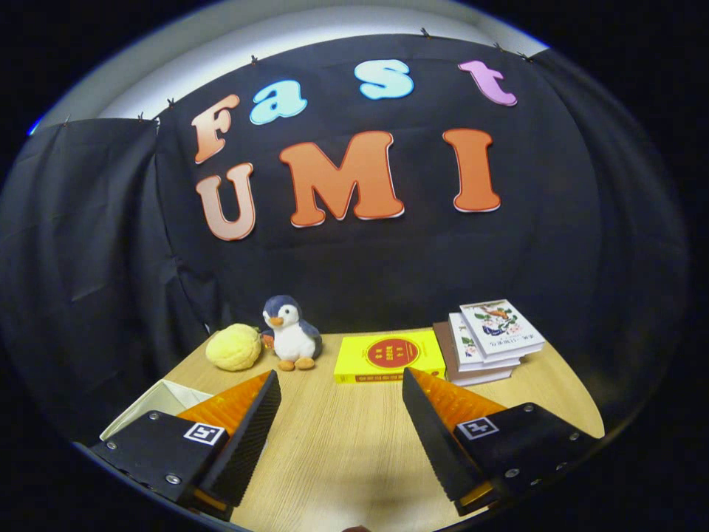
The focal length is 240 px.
In this image, the depth of the spot at pixel (155,324) is roughly 79.3 centimetres.
In this image, the depth of the plush penguin at (292,332) is roughly 56.3 centimetres.
In this image, the depth of the yellow book at (389,357) is roughly 50.2 centimetres.
In this image, the depth of the yellow round plush toy at (234,346) is roughly 53.5 centimetres.
In this image, the depth of the spot at pixel (373,287) is roughly 74.2 centimetres.
In this image, the depth of the spot at pixel (290,414) is roughly 38.3 centimetres.
